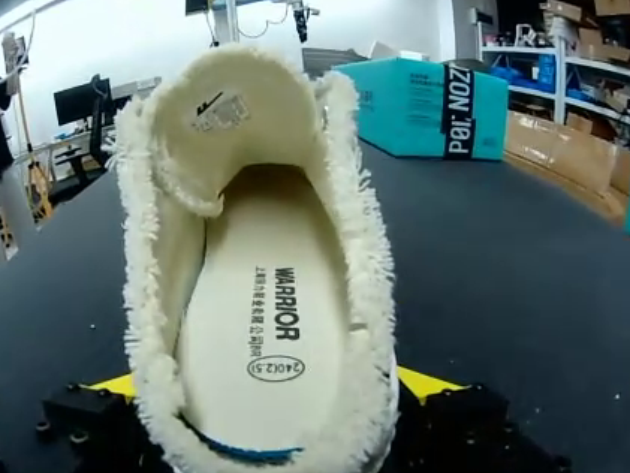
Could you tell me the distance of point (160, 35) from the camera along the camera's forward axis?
2524 millimetres

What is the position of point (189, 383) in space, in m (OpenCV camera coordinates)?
(-0.034, 0.041, 0.075)

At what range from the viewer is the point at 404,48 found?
3090 millimetres

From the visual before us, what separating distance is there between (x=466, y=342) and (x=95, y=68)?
3801mm

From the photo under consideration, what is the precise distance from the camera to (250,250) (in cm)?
12.7

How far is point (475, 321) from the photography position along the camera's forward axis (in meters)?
0.147

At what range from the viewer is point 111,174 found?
0.406 metres

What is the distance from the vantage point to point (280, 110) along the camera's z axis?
4.77 inches

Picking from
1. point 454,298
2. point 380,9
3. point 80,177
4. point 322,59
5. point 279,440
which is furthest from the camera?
point 380,9

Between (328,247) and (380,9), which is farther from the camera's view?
(380,9)

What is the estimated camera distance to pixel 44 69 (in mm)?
2128

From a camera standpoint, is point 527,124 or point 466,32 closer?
point 527,124

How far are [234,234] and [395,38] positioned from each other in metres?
3.793

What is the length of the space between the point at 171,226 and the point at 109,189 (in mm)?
326

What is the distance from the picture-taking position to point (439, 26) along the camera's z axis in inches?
118.63

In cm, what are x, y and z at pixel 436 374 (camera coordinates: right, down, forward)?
(5.4, 5.8, 11.8)

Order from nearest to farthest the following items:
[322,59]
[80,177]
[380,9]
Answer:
[80,177]
[322,59]
[380,9]

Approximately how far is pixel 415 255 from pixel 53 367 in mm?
224

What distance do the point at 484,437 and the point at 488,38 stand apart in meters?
4.314

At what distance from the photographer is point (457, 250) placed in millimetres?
211

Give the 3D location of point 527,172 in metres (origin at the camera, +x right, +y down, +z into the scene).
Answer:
(0.365, -0.110, 0.440)

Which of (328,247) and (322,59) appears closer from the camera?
(328,247)

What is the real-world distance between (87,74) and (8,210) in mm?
2216
